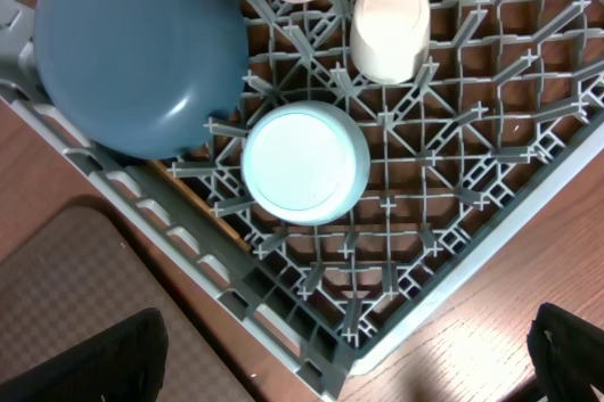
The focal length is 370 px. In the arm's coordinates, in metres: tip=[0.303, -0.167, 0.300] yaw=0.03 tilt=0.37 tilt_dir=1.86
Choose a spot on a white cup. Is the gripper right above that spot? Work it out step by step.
White cup: pixel (389, 30)
Where the gripper would land: (371, 216)
Offset right in the picture ≈ 0.014 m
Offset up in the picture ≈ 0.155 m
Picture right, in the arm's axes = (cos(yaw), sin(yaw)) = (cos(0.03), sin(0.03)) = (1.000, 0.030)
Picture up, in the arm's axes = (-sin(yaw), cos(yaw)) = (-0.030, 1.000)
Move = offset right · picture right + offset up · picture up = 0.014 · (1.000, 0.030) + 0.155 · (-0.030, 1.000) = (0.009, 0.155) m
Goal = tip + move = (0.303, -0.167) + (0.009, 0.155) = (0.312, -0.012) m
Distance to move = √(0.009² + 0.155²) = 0.155 m
Lined up (within 0.02 m)? 0.155 ≥ 0.02, so no
